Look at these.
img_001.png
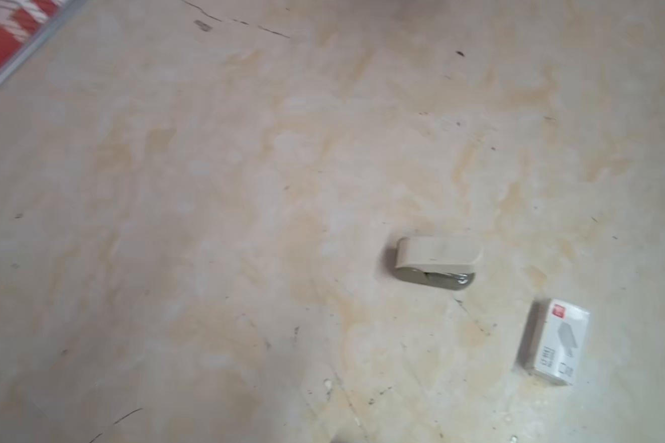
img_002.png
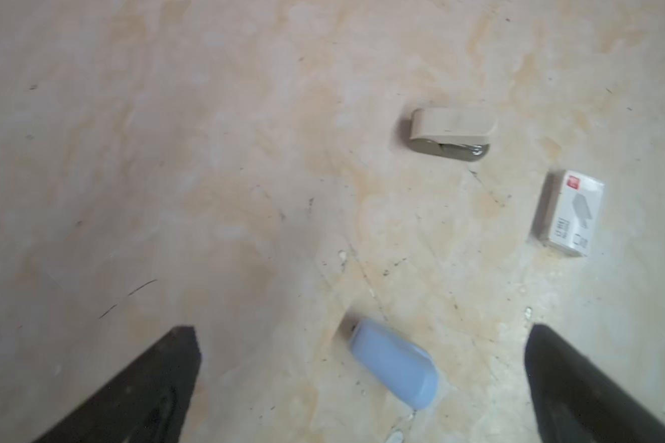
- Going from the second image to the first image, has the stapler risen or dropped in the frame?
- Dropped.
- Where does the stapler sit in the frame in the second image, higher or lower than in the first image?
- Higher.
